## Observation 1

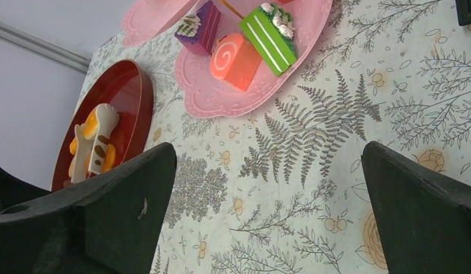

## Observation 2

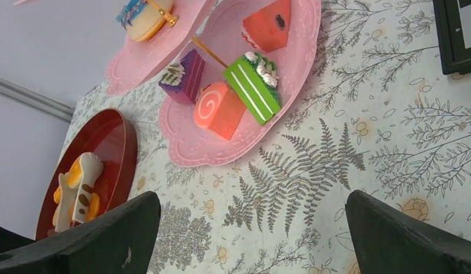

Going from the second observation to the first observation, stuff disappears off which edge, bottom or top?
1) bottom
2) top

2)

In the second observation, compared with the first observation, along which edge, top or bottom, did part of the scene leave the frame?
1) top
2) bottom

2)

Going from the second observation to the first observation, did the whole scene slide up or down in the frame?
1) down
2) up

2)

